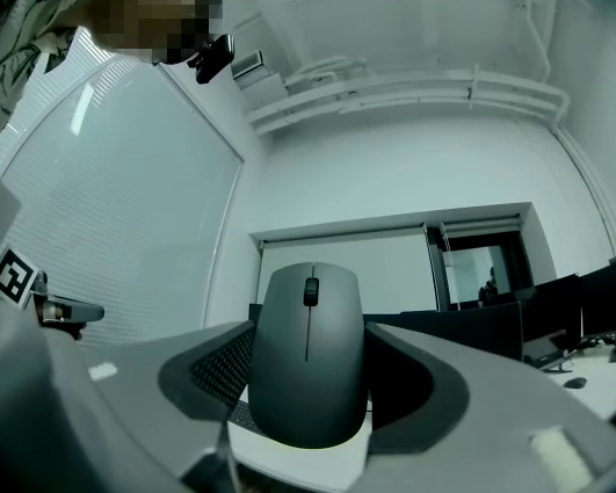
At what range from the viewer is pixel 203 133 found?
3.211ft

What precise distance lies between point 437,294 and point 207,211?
1.55 meters

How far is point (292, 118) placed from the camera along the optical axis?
4.447 ft

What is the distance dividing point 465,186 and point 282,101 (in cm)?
154.8

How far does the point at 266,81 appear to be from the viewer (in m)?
1.19

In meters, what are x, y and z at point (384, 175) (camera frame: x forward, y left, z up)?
(1.138, -0.548, 0.506)

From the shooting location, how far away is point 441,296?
92.3 cm

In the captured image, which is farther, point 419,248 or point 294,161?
point 294,161

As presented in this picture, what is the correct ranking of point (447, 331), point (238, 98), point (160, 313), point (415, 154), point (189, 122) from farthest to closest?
1. point (238, 98)
2. point (415, 154)
3. point (189, 122)
4. point (160, 313)
5. point (447, 331)

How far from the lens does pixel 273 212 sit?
1.37 metres

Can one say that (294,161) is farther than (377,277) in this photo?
Yes

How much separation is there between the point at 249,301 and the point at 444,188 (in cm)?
163.6

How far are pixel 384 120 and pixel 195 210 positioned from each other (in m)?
1.77

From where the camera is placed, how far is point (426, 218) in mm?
1006

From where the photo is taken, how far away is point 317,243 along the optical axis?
1302 millimetres

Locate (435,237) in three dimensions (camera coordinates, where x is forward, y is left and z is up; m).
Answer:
(1.076, -0.904, 0.061)

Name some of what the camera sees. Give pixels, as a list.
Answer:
- grey wireless mouse [309,354]

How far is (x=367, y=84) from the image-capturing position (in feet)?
3.31
